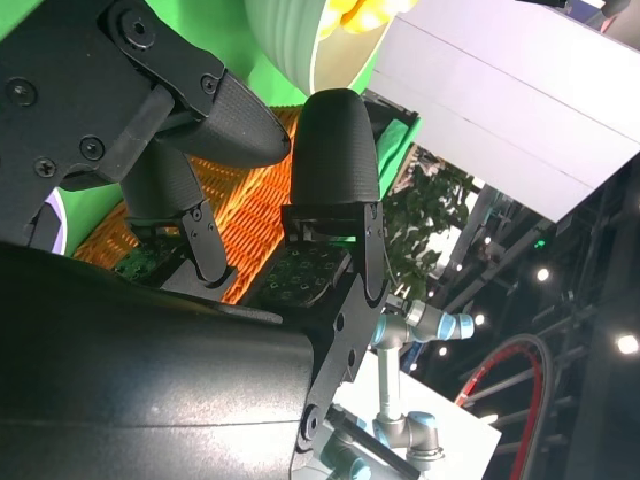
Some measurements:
### Need depth of the spot at pixel [398, 82] from the camera. Tell me briefly.
The spot at pixel [398, 82] sits 2.74 m from the camera.

### Of the spot at pixel [380, 369] and the spot at pixel [565, 98], which lies nearer to the camera? Answer in a sentence.
Between the spot at pixel [380, 369] and the spot at pixel [565, 98], the one that comes first in depth is the spot at pixel [380, 369].

### The spot at pixel [573, 325] is how far from the camera? Answer in a sentence.
Looking through the camera, the spot at pixel [573, 325] is about 4.28 m away.

### does the spot at pixel [558, 28] exceed 3 m in distance from the camera
Write 1 for yes and 0 for no.
0

